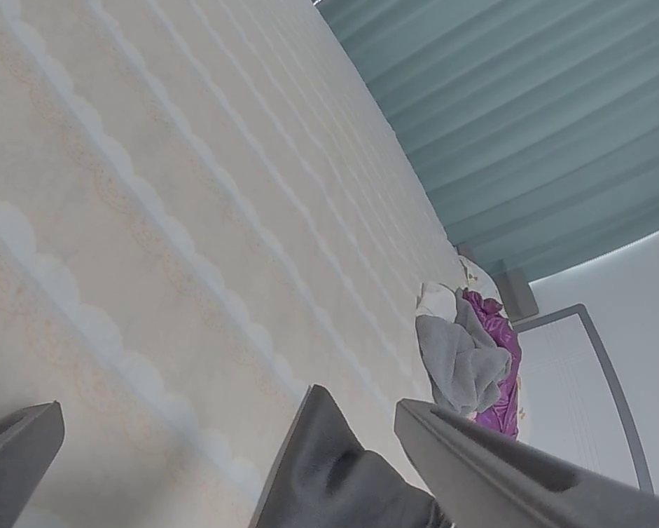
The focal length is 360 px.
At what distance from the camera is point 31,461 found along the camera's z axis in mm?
65

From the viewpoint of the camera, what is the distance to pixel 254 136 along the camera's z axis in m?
0.315

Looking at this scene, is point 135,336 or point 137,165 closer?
point 135,336

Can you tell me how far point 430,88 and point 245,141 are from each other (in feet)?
4.644

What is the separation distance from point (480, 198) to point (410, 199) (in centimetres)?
91.1

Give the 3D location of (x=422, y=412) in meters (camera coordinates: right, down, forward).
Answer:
(0.026, 0.040, 0.098)

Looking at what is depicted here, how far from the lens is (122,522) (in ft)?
0.369

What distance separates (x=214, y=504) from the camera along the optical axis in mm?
156

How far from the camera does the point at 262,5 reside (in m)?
0.519

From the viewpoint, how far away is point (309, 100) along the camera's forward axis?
51.3 cm

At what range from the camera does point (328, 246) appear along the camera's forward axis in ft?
1.223

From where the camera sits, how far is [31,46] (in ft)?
0.423

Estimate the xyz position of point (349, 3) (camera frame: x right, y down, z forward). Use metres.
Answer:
(0.136, -1.050, 1.300)

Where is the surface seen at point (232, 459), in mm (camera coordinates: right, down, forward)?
(-47, 105, 177)

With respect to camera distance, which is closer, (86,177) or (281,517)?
(86,177)

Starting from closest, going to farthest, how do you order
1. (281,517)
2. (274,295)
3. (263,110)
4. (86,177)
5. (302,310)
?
(86,177)
(281,517)
(274,295)
(302,310)
(263,110)

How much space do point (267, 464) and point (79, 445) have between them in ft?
0.381

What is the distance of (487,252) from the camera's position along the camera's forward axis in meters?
1.876

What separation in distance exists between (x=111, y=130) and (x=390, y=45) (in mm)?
1518

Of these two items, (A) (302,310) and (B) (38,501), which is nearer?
(B) (38,501)

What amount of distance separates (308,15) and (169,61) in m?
0.814

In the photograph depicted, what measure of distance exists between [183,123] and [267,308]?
14.4cm

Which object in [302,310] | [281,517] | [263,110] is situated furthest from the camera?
[263,110]
